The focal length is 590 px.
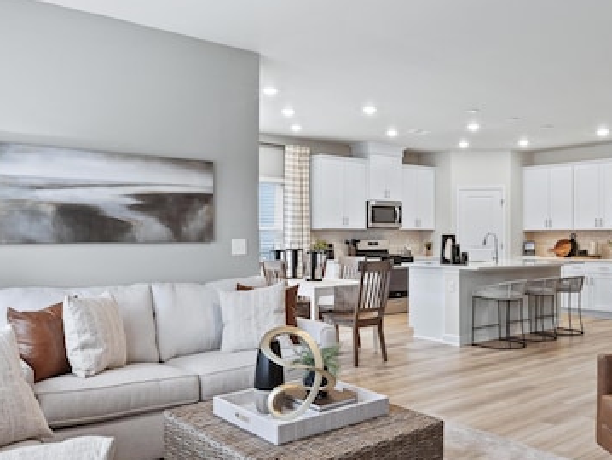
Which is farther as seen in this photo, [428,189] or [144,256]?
[428,189]

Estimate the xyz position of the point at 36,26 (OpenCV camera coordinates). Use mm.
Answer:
(-1655, -1247, 3705)

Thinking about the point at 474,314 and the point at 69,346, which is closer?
the point at 69,346

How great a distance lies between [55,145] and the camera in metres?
3.75

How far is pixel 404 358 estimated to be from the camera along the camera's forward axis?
5760mm

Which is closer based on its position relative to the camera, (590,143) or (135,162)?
(135,162)

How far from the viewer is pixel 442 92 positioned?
233 inches

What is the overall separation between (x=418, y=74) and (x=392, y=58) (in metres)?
0.53

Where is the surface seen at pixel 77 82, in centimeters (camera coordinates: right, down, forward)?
(-146, -94, 385)

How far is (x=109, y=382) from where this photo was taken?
2.97 meters

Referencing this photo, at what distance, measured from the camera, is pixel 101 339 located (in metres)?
3.10

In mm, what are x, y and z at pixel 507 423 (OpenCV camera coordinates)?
(1291, 1244, 3756)

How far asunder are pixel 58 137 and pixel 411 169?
6537 mm

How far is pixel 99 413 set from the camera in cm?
289

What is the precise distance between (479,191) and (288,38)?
6.18m

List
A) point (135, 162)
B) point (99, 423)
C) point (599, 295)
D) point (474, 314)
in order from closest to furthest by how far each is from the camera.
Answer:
point (99, 423)
point (135, 162)
point (474, 314)
point (599, 295)

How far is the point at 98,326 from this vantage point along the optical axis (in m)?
3.12

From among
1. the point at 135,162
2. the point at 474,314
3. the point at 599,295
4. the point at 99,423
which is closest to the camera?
the point at 99,423

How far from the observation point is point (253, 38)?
14.2 feet

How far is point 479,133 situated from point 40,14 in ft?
19.8

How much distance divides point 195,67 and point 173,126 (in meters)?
0.49

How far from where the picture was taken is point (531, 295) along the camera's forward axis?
264 inches

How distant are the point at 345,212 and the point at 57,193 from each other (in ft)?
17.2
